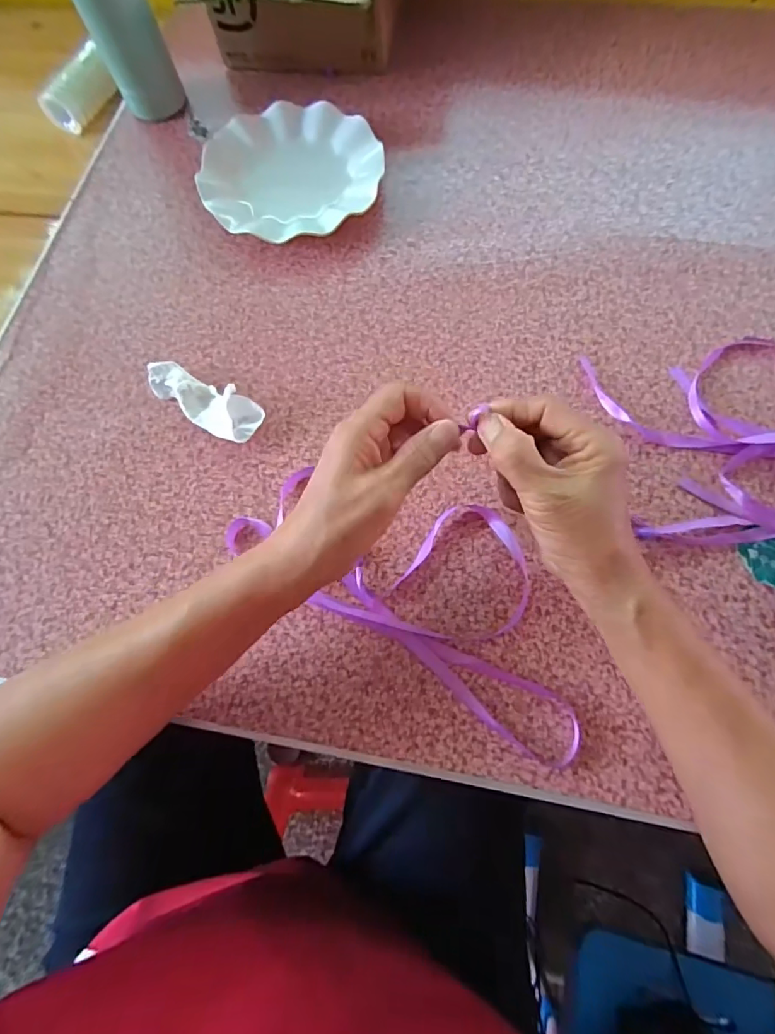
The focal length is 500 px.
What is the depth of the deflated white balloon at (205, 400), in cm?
42.0
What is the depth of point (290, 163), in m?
0.50
